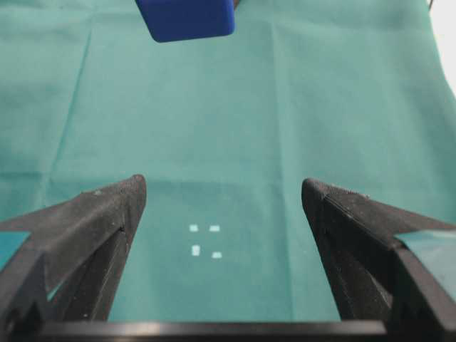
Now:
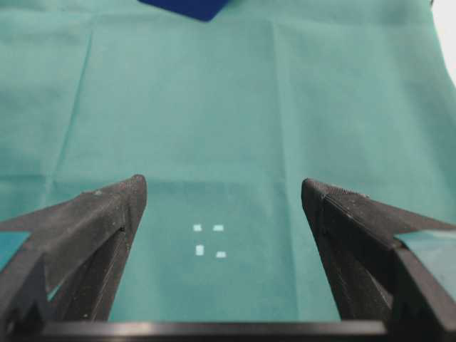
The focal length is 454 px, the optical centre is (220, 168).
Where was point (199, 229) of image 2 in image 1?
[196, 229]
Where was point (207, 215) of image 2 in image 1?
[204, 215]
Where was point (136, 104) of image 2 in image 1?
[134, 103]
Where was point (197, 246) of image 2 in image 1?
[193, 247]
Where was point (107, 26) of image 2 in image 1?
[106, 25]
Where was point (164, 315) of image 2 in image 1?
[159, 315]
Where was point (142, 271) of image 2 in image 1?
[138, 271]
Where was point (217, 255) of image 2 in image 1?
[213, 255]
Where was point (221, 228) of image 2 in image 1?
[218, 228]
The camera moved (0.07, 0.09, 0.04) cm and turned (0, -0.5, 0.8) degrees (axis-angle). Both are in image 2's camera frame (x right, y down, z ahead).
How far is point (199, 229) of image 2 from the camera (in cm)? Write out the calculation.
In image 1: (196, 229)
Lens distortion: small
Without the rotation = (196, 229) rotated by (0, 0.5, -0.8) degrees = (201, 229)
Parallax in x = 201 - 199 = 2 px, too small to triangulate
Depth by eye ≈ 44.7 cm
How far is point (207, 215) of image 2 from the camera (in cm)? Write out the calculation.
In image 1: (204, 215)
Lens distortion: small
Without the rotation = (204, 215) rotated by (0, 0.5, -0.8) degrees = (209, 215)
Parallax in x = 209 - 207 = 2 px, too small to triangulate
Depth by eye ≈ 45.5 cm
